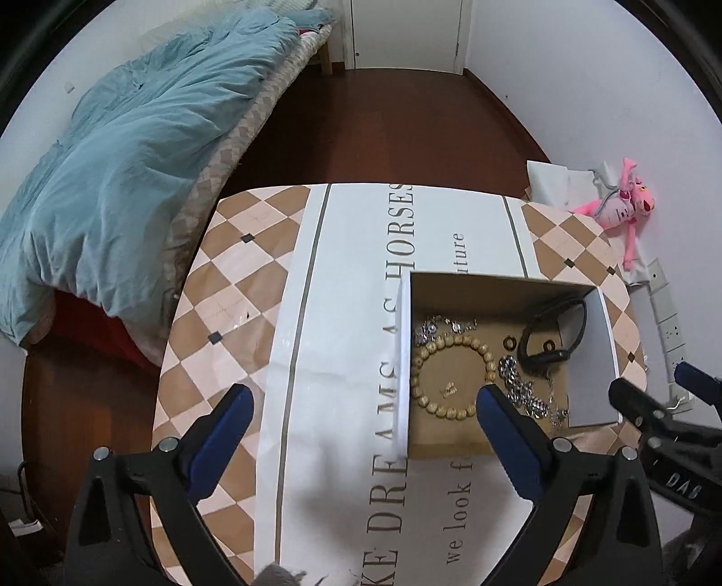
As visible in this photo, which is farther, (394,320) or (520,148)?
(520,148)

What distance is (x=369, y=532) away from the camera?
0.560ft

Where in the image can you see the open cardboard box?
[505,289]

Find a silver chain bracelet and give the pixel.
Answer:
(525, 395)

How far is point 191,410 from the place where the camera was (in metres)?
0.215

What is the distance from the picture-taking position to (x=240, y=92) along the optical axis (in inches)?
15.39

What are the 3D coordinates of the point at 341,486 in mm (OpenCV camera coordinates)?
(-16, 145, 189)

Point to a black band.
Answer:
[553,334]

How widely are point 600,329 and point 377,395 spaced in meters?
0.203

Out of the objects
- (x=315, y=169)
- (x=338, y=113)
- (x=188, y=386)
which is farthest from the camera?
(x=338, y=113)

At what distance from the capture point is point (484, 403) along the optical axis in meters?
0.103

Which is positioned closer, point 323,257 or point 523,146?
point 323,257

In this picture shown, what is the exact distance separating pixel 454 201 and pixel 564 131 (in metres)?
1.055

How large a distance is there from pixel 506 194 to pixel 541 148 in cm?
41.6

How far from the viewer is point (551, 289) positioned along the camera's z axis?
7.44 inches

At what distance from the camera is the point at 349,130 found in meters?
1.135

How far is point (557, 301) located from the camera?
7.83 inches

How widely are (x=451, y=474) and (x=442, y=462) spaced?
14 millimetres

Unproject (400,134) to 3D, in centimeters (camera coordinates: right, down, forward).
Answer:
(17.6, -80.2, 111.0)

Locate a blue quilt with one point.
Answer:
(113, 171)

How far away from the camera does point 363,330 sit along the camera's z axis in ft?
0.804

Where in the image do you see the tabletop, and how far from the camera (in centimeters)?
(234, 289), 26.7 centimeters
